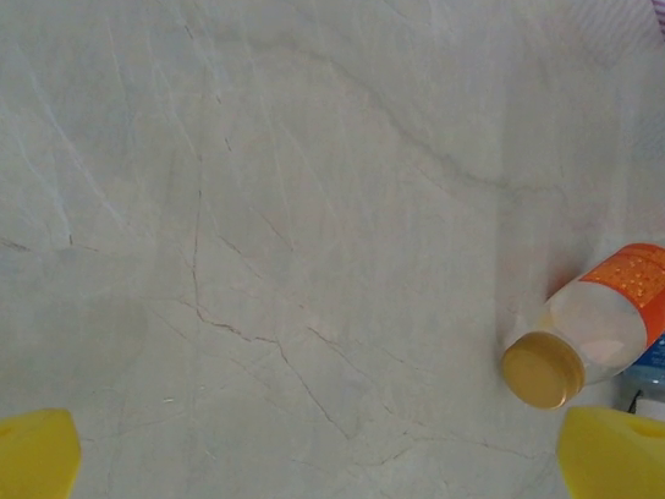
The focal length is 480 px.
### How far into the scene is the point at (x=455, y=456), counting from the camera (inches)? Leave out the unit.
10.2

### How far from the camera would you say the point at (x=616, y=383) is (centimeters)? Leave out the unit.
41.1

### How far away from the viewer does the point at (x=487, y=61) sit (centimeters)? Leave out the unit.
28.0

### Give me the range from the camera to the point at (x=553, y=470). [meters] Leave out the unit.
0.332

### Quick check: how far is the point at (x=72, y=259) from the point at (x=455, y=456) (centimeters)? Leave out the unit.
21.8

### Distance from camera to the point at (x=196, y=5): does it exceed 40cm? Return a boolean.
False

